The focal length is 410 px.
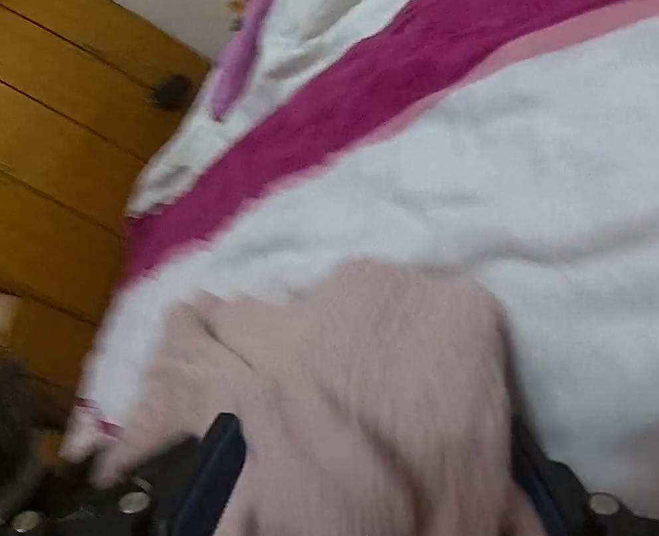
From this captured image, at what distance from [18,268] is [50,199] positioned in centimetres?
34.7

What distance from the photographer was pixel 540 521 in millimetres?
70

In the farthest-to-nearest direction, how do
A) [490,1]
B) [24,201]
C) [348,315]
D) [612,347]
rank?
[24,201] → [490,1] → [348,315] → [612,347]

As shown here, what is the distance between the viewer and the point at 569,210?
98 mm

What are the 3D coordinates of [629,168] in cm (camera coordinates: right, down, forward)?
(8.0, -3.0, 8.7)

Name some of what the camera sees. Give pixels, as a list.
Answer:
- wooden wardrobe (5, 127)

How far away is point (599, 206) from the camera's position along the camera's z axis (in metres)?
0.09

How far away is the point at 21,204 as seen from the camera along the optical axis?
4.731 feet

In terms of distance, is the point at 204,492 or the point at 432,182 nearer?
the point at 204,492

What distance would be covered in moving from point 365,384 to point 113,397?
419 millimetres

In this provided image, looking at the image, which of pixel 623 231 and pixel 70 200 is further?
pixel 70 200

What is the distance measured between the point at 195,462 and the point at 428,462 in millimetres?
58

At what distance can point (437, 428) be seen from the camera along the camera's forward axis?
0.303 feet

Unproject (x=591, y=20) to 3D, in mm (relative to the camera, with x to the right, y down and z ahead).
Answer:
(100, -104, 115)

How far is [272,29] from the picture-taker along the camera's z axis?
0.43 meters

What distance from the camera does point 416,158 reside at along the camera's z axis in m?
0.17

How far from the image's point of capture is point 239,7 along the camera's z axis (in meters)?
1.58

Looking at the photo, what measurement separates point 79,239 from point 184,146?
1298 millimetres
